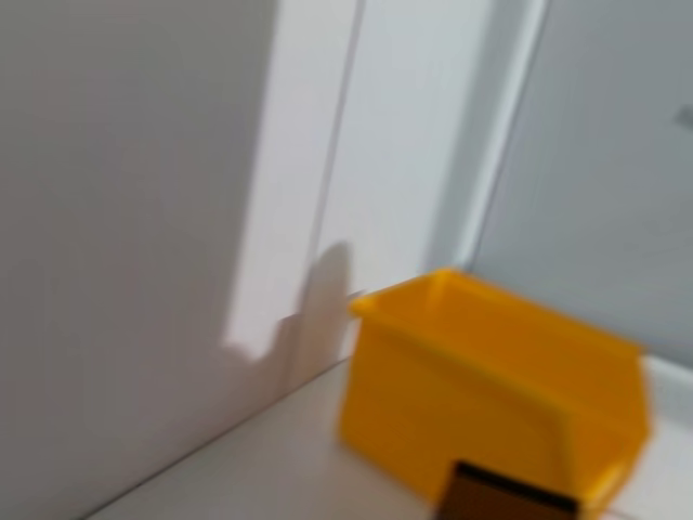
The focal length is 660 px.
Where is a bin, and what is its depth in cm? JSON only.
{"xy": [470, 373], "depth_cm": 43.4}
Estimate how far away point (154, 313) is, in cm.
39.1
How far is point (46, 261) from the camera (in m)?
0.318
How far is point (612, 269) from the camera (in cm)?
81.7
